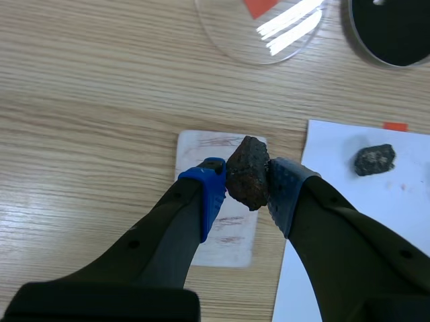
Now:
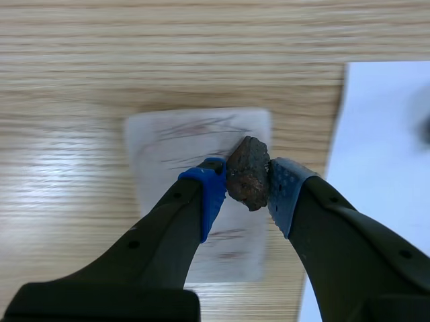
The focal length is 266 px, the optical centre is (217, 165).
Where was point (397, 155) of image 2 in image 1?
[338, 179]
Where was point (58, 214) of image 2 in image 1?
[104, 199]
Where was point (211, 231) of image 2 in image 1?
[221, 217]
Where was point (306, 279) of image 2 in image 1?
[281, 276]
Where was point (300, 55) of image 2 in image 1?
[284, 112]
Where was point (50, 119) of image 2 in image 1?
[127, 127]
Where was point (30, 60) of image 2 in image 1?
[128, 90]
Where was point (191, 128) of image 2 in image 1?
[221, 141]
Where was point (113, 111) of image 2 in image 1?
[170, 127]
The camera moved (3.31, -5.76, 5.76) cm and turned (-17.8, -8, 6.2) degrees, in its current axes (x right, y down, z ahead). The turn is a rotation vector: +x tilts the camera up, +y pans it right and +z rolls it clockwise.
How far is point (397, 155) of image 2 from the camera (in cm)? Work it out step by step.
In image 1: (338, 179)
Lens distortion: small
Without the rotation = (338, 179) rotated by (17.8, 8, -6.2) degrees = (389, 75)
Shift in y = 75 - 155 = -80 px
Pixels from centre = 75 - 165 = -90 px
Depth = (focal length * move down - pixels from centre * move ahead) / shift = (266 * (-5.76) - (-90) * 5.76) / (-80) = (-1532.16 - (-518.4)) / (-80) = -1013.76 / (-80) = 12.7 cm
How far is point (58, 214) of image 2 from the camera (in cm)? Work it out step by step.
In image 1: (104, 199)
Lens distortion: small
Without the rotation = (104, 199) rotated by (17.8, 8, -6.2) degrees = (145, 126)
Shift in y = 126 - 214 = -88 px
Pixels from centre = 126 - 165 = -39 px
Depth = (focal length * move down - pixels from centre * move ahead) / shift = (266 * (-5.76) - (-39) * 5.76) / (-88) = (-1532.16 - (-224.64)) / (-88) = -1307.52 / (-88) = 14.9 cm
